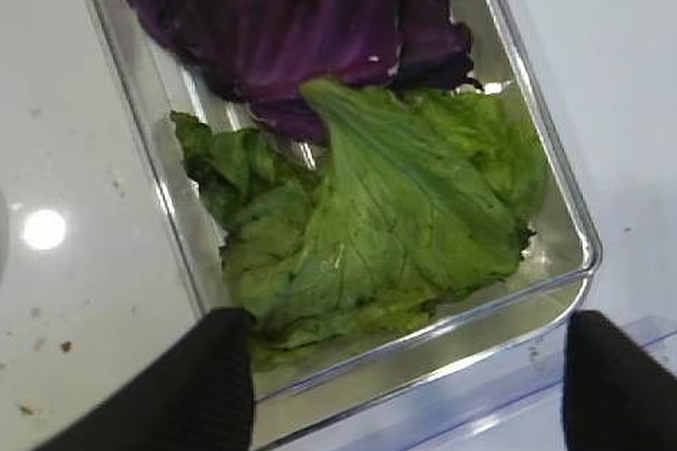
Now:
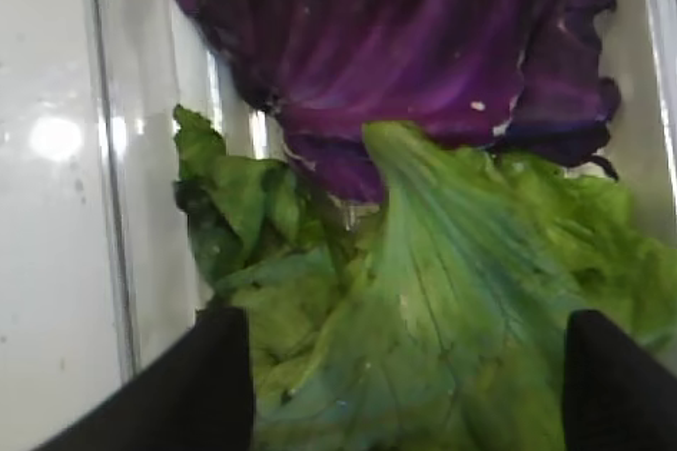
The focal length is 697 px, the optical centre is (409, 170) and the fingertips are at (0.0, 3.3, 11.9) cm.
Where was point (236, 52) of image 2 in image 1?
[205, 61]
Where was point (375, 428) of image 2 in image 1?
[356, 286]
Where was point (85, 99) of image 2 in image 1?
[117, 123]
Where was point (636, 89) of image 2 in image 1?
[481, 26]
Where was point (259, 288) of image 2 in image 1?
[258, 219]
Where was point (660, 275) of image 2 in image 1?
[521, 141]
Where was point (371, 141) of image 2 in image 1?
[308, 94]
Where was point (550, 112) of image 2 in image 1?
[425, 54]
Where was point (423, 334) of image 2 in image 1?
[373, 218]
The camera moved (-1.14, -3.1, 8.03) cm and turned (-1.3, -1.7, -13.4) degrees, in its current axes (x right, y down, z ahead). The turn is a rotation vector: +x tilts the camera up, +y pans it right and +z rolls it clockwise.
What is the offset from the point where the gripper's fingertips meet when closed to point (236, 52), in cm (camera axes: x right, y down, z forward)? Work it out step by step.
Match in image 1: (205, 61)
Lens distortion: small
Corrected for the turn = (205, 61) rotated by (1.3, 1.7, 13.4) degrees = (259, 4)
Disparity in y = 4 − 52 = -48 px
Pixels from centre = 4 − 170 = -166 px
Depth = (focal length × move down − pixels from centre × move ahead) / disparity = (697 × (-3.1) − (-166) × 8.03) / (-48) = (-2160.7 − (-1332.98)) / (-48) = -827.72 / (-48) = 17.2 cm
Right of the camera = (x − centre x) × depth / focal length = (236 − 409) × 17.2 / 697 = -4.3 cm
Down from the camera = (y − centre y) × depth / focal length = (52 − 170) × 17.2 / 697 = -2.9 cm
Offset = (right, down, depth) − fingertips = (-4.3, -2.9, 17.2) − (0.0, 3.3, 11.9) = (-4.3, -6.2, 5.3) cm
Is that point where the fingertips would close? no
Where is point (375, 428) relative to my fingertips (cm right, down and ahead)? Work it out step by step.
Match in image 1: (356, 286)
Lens distortion: small
Corrected for the turn = (356, 286) rotated by (1.3, 1.7, 13.4) degrees = (353, 257)
Disparity in y = 257 − 428 = -171 px
Pixels from centre = 257 − 170 = 87 px
Depth = (focal length × move down − pixels from centre × move ahead) / disparity = (697 × (-3.1) − 87 × 8.03) / (-171) = (-2160.7 − 698.61) / (-171) = -2859.31 / (-171) = 16.7 cm
Right of the camera = (x − centre x) × depth / focal length = (375 − 409) × 16.7 / 697 = -0.8 cm
Down from the camera = (y − centre y) × depth / focal length = (428 − 170) × 16.7 / 697 = 6.2 cm
Offset = (right, down, depth) − fingertips = (-0.8, 6.2, 16.7) − (0.0, 3.3, 11.9) = (-0.8, 2.9, 4.8) cm
Is that point where the fingertips would close? no
